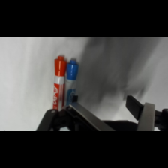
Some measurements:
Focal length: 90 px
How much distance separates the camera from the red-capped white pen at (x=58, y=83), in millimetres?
143 millimetres
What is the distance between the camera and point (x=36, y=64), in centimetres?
14.5 centimetres
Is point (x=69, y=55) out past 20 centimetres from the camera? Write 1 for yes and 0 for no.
0
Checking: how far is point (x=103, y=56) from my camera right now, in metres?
0.145 metres
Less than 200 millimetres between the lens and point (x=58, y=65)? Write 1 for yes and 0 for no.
1
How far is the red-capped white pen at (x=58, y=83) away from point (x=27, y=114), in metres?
0.096 metres
